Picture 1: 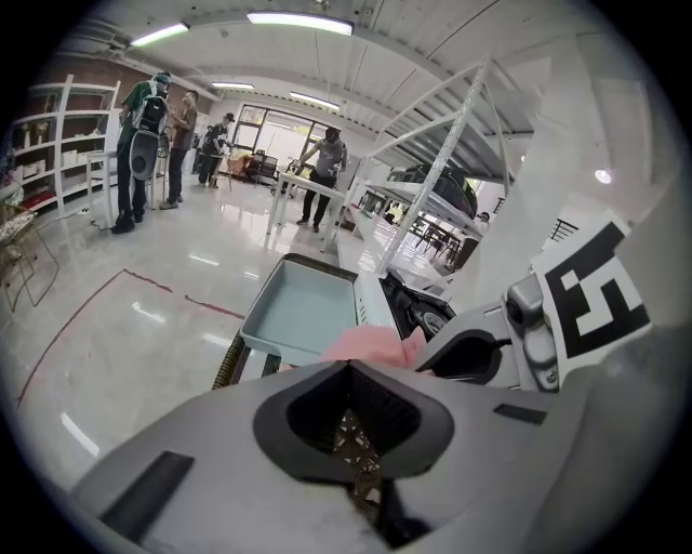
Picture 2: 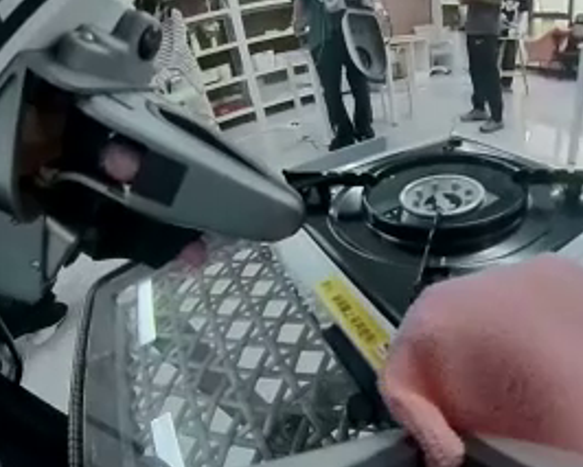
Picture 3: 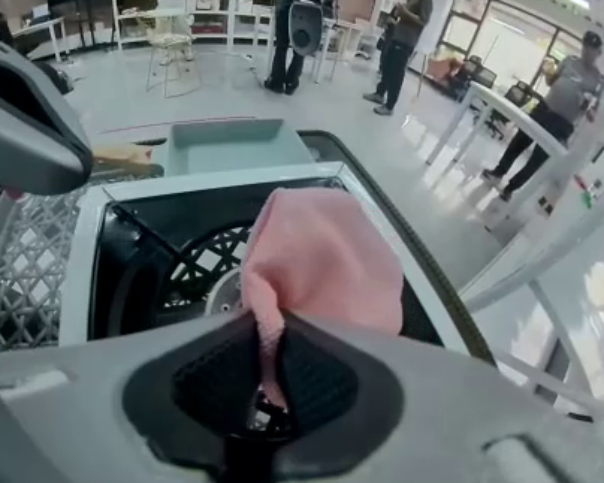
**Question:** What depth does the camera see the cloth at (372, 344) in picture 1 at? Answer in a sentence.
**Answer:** The distance from the camera to the cloth at (372, 344) in picture 1 comes out to 0.17 m.

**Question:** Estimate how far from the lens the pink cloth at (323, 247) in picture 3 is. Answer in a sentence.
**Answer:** The distance from the camera to the pink cloth at (323, 247) in picture 3 is 0.12 m.

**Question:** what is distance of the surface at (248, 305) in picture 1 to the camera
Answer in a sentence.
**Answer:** The surface at (248, 305) in picture 1 lies at roughly 1.01 m from the camera.

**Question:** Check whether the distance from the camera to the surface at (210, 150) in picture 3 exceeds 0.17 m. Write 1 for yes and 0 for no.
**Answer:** 1

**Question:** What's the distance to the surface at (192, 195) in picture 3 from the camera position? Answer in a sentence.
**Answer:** From the lens, the surface at (192, 195) in picture 3 is about 0.17 m away.

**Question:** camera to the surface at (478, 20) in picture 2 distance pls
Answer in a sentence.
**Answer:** From where the picture was taken, the surface at (478, 20) in picture 2 is about 2.07 m away.

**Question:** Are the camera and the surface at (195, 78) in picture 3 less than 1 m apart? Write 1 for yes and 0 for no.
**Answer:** 0

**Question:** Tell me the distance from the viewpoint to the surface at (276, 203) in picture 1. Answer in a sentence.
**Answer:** Along the camera's viewing axis, the surface at (276, 203) in picture 1 is 1.78 m out.

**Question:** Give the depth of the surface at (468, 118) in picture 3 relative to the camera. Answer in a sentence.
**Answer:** The distance between the lens and the surface at (468, 118) in picture 3 is 2.99 m.

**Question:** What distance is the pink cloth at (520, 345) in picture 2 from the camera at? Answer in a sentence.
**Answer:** The pink cloth at (520, 345) in picture 2 is at a depth of 0.08 m.

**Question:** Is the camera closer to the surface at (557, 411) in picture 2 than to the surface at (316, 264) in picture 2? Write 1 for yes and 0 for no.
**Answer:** 1

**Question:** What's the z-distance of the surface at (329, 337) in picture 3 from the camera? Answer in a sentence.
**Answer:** The camera is separated from the surface at (329, 337) in picture 3 by 0.08 m.

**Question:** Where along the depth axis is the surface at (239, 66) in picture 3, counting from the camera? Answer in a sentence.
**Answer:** Looking through the camera, the surface at (239, 66) in picture 3 is about 2.25 m away.

